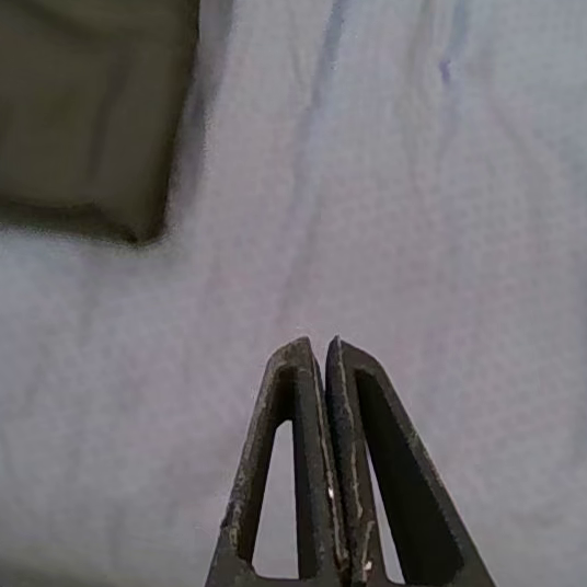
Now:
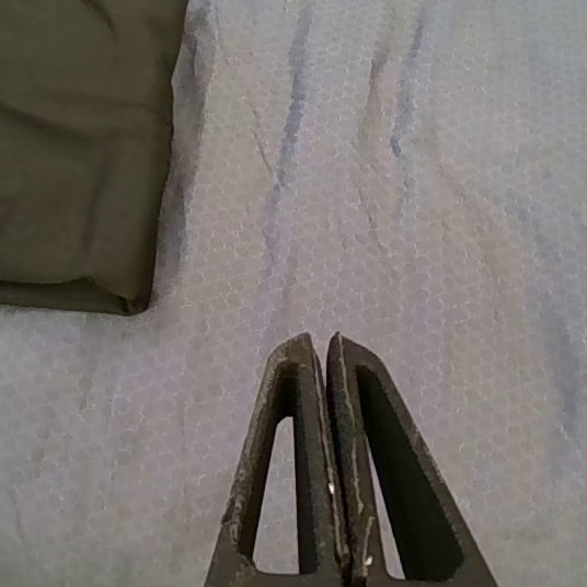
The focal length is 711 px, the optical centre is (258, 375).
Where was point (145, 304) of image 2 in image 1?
[154, 236]
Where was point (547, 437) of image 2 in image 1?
[573, 421]
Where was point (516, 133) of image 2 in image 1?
[581, 68]
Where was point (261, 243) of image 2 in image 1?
[286, 175]
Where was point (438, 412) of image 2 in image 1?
[462, 384]
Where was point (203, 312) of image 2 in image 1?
[217, 250]
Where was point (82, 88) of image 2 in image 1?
out of view
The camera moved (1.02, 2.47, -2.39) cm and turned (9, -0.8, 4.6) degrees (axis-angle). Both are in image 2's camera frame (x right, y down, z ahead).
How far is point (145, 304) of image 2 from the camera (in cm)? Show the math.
In image 1: (154, 236)
Lens distortion: small
With the camera's turn undone = (154, 236) rotated by (-9, 0.8, -4.6) degrees = (160, 358)
Shift in y = 358 - 304 = 54 px
Pixels from centre = 358 - 375 = -17 px
Depth = (focal length · move down - pixels from centre · move ahead) / shift = (711 · 2.47 - (-17) · (-2.39)) / 54 = (1756.17 - 40.63) / 54 = 1715.54 / 54 = 31.8 cm
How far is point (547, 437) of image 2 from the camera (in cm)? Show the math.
In image 1: (573, 421)
Lens distortion: small
With the camera's turn undone = (573, 421) rotated by (-9, 0.8, -4.6) degrees = (599, 509)
Shift in y = 509 - 437 = 72 px
Pixels from centre = 509 - 375 = 134 px
Depth = (focal length · move down - pixels from centre · move ahead) / shift = (711 · 2.47 - 134 · (-2.39)) / 72 = (1756.17 - (-320.26)) / 72 = 2076.43 / 72 = 28.8 cm
